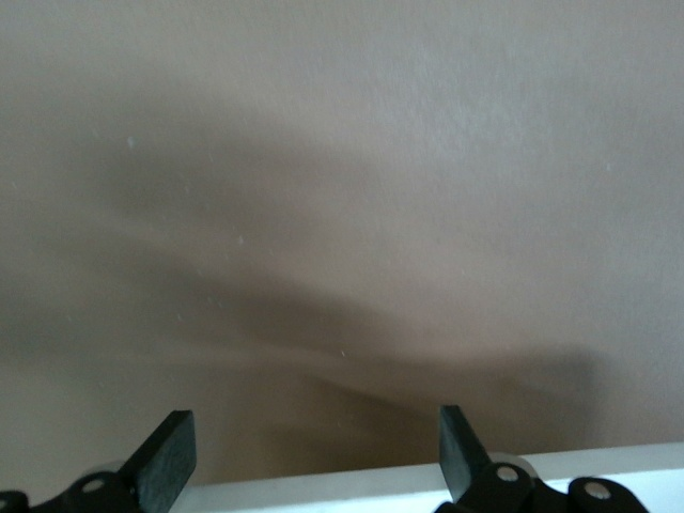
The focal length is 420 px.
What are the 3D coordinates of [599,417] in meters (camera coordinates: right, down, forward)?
(0.143, 0.088, 0.231)

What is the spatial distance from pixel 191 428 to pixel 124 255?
8.9cm

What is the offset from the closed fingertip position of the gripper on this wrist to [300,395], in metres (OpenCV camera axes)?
(-0.013, 0.009, 0.055)

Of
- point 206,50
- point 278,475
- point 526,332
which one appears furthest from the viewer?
point 278,475

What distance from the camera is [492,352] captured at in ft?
0.71

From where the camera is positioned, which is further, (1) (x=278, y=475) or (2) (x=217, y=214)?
(1) (x=278, y=475)

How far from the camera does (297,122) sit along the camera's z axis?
176 millimetres

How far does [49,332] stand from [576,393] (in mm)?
276

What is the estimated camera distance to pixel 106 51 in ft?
0.54

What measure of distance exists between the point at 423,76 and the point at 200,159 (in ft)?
0.33

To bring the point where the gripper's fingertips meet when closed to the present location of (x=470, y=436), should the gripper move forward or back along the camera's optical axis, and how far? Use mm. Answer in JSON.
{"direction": "back", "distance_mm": 40}

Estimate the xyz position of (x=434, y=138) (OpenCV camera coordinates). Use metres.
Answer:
(0.039, -0.054, 0.180)

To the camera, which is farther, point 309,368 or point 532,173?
point 309,368

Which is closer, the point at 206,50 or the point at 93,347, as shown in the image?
the point at 206,50

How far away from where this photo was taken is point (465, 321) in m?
0.21

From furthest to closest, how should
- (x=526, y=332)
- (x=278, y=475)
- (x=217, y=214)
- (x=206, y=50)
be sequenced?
(x=278, y=475) → (x=526, y=332) → (x=217, y=214) → (x=206, y=50)

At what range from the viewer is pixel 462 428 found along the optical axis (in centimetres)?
13.0

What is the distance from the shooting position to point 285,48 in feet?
0.55

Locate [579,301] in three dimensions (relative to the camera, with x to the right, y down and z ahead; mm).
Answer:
(119, 21, 208)

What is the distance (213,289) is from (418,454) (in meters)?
0.15

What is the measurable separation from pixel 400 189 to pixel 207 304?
10.6 cm

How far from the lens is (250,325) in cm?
20.4

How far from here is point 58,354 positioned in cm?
20.5

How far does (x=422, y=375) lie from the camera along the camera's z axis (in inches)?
8.58

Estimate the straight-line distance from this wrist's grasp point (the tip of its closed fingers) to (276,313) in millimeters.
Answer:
58

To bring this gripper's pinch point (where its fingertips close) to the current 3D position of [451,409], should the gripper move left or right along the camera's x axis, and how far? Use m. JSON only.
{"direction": "right", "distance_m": 0.047}

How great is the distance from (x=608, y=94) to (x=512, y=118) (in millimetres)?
42
